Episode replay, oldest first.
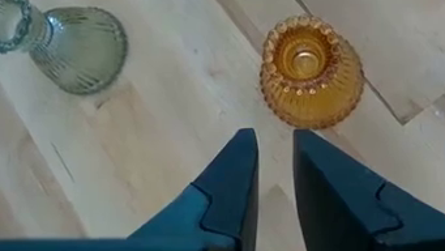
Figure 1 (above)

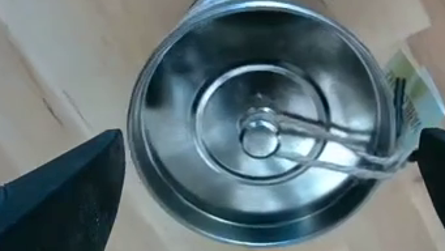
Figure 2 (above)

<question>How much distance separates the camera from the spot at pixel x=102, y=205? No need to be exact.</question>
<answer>94 mm.</answer>
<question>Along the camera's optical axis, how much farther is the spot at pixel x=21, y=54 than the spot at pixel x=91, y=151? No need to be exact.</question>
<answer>118 mm.</answer>
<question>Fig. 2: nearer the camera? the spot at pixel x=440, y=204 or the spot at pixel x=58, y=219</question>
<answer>The spot at pixel x=58, y=219.</answer>
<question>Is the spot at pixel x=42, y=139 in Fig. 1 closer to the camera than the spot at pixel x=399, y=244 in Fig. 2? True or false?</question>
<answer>False.</answer>
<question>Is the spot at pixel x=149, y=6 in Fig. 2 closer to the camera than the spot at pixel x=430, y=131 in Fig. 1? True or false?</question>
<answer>True.</answer>
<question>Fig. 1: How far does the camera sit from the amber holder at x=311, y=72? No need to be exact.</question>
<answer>202 mm.</answer>
